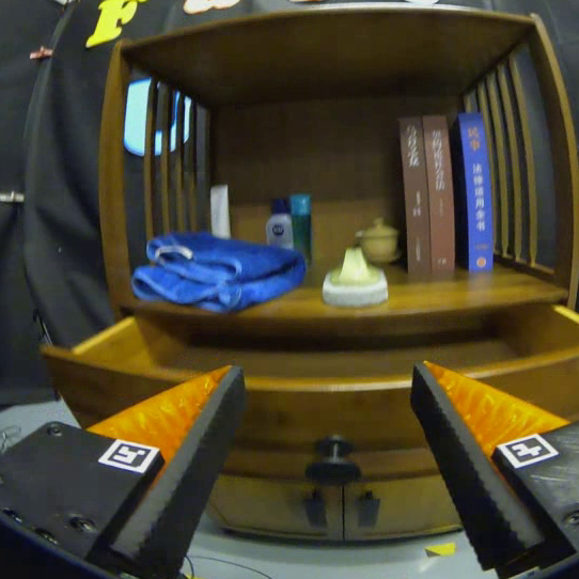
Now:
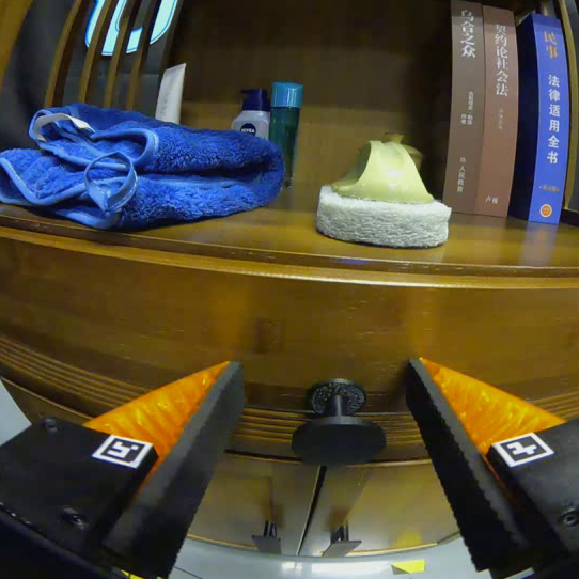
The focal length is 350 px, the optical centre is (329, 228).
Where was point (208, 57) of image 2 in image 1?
[237, 168]
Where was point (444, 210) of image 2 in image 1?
[383, 286]
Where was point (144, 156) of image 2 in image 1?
[236, 275]
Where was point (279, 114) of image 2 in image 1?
[297, 218]
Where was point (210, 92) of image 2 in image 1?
[245, 197]
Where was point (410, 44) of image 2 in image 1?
[383, 142]
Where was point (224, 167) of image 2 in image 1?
[273, 271]
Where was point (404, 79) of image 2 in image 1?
[382, 171]
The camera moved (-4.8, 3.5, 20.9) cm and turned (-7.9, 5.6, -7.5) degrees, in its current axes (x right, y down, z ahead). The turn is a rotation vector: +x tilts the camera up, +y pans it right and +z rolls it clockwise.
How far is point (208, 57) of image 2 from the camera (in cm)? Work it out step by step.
In image 1: (237, 168)
Lens distortion: too large to triangulate
Depth by eye ≈ 44.6 cm
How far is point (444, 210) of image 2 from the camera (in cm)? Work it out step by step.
In image 1: (383, 286)
Lens distortion: too large to triangulate
Depth by eye ≈ 18.2 cm
